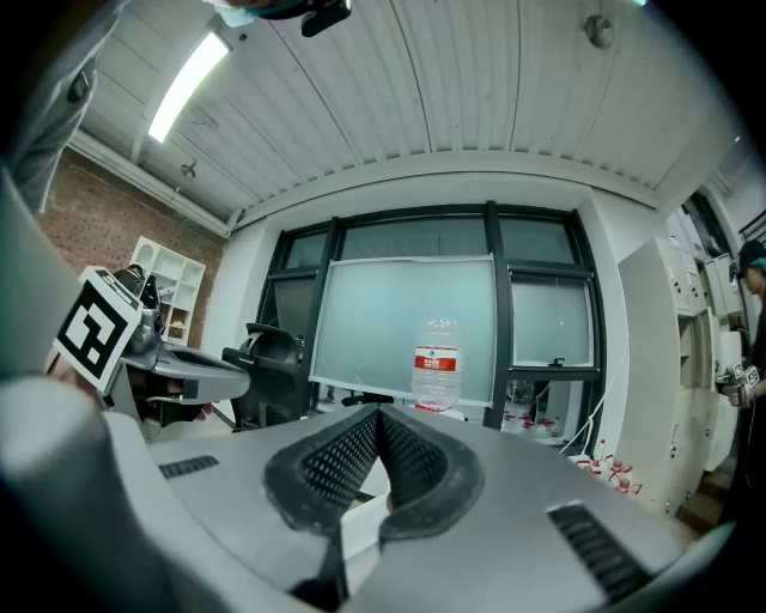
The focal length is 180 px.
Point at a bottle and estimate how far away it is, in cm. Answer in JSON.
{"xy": [437, 371], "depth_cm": 72.3}
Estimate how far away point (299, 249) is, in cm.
215.0
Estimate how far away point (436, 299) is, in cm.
143.0
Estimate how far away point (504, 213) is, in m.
1.390
